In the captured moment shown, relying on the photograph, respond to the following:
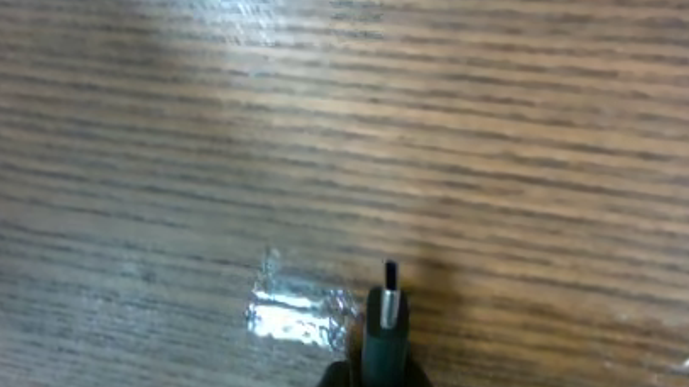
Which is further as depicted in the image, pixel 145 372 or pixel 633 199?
pixel 145 372

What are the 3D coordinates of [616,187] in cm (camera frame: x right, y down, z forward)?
(3.9, -0.1, 7.7)

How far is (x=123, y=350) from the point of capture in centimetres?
11.2

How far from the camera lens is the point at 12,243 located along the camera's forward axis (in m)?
0.11

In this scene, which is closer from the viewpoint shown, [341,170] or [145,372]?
[341,170]

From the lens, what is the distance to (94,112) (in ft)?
0.32

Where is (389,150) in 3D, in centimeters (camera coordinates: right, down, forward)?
(0.7, -0.7, 8.5)

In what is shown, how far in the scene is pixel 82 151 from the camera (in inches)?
3.95

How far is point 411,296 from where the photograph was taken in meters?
0.09

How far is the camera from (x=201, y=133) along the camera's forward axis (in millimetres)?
93

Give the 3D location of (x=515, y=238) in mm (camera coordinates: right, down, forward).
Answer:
(26, 7, 84)

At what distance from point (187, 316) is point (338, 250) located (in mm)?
34

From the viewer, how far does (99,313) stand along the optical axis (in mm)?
110

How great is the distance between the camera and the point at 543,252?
8.3 centimetres

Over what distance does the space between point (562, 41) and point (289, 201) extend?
49mm

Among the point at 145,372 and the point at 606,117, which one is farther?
the point at 145,372

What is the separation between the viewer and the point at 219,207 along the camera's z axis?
0.10 m

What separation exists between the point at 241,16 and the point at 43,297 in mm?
71

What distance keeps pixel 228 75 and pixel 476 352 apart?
0.199ft

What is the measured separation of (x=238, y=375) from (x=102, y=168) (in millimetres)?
45
